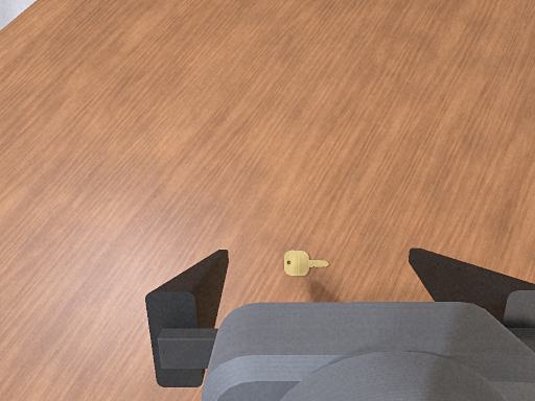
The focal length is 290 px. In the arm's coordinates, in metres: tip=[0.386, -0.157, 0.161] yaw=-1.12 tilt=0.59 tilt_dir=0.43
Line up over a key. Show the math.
Key: at (300, 263)
Going straight down, the gripper lands at: (300, 273)
Offset right in the image ~ 0.001 m
Offset up in the image ~ 0.009 m
Image right, in the arm's axes = (cos(yaw), sin(yaw)) = (cos(-1.12), sin(-1.12)) = (0.436, -0.900)
Image up, in the arm's axes = (-sin(yaw), cos(yaw)) = (0.900, 0.436)
Move = offset right * image right + offset up * image up = 0.001 * (0.436, -0.900) + 0.009 * (0.900, 0.436) = (0.009, 0.003) m
Goal = tip + move = (0.386, -0.157) + (0.009, 0.003) = (0.395, -0.154) m
Distance to move = sqrt(0.009**2 + 0.003**2) = 0.009 m
Lined up before the move (within 0.02 m)? 0.009 < 0.02, so yes
